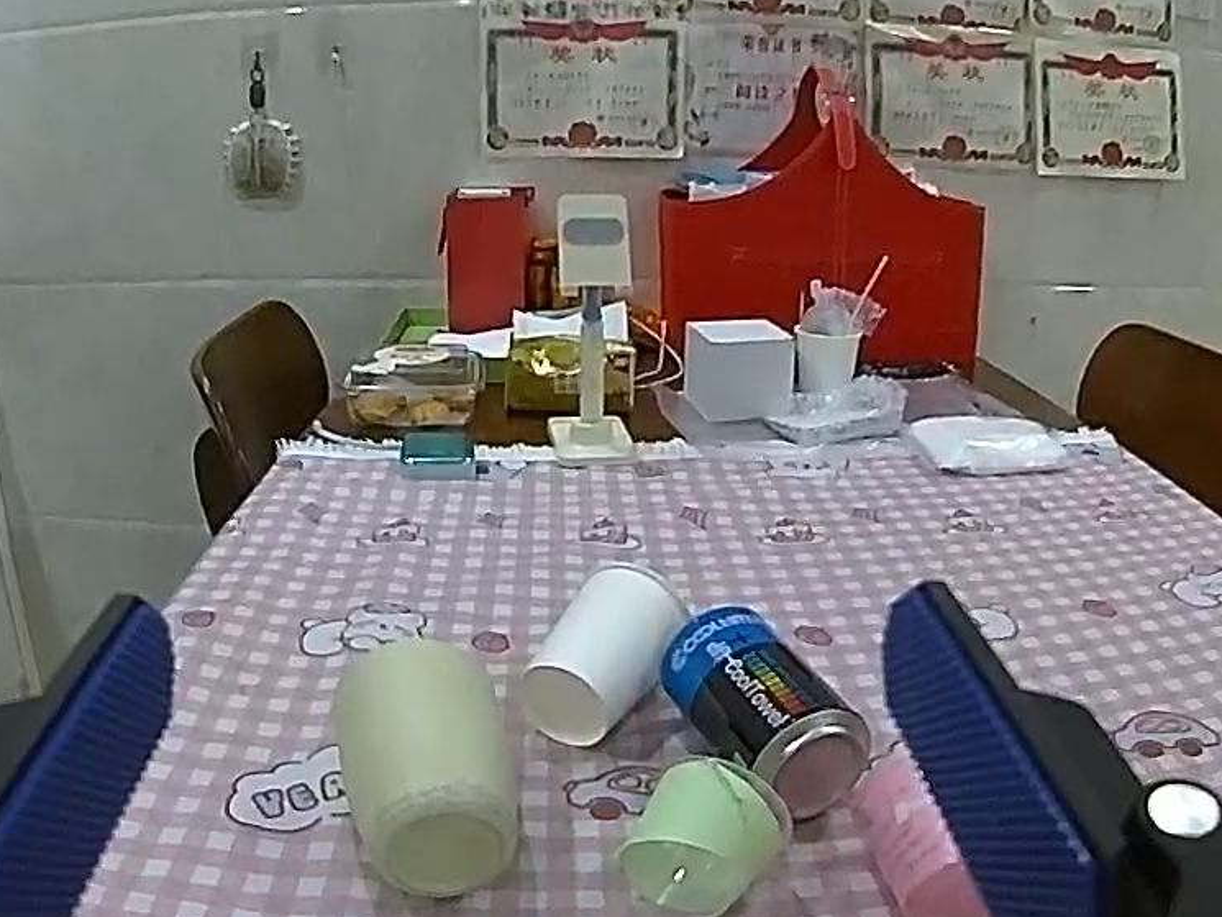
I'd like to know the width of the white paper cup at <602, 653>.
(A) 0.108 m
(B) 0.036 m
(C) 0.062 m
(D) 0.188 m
C
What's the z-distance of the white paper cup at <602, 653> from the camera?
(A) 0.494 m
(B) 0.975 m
A
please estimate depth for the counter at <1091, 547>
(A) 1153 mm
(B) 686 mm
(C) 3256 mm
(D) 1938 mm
B
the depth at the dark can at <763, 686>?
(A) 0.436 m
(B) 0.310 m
A
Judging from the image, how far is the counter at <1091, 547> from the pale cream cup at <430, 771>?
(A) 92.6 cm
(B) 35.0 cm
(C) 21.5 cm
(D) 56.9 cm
D
